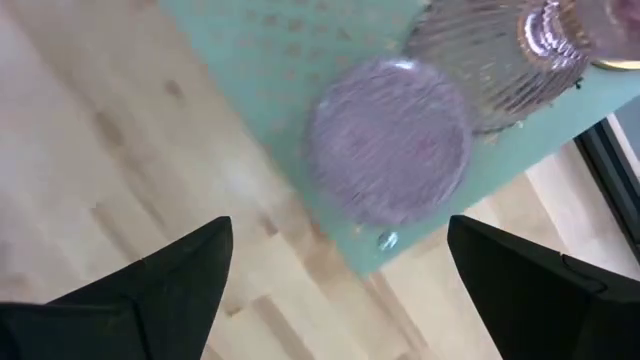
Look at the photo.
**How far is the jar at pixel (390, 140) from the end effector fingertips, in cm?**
3.7 cm

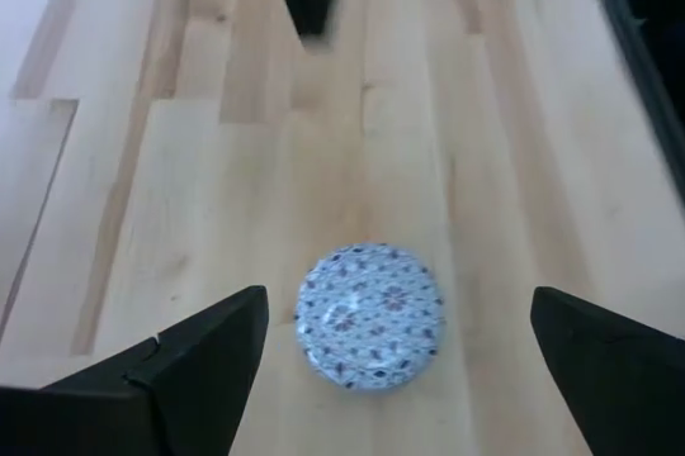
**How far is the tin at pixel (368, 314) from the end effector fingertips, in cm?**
5.7 cm

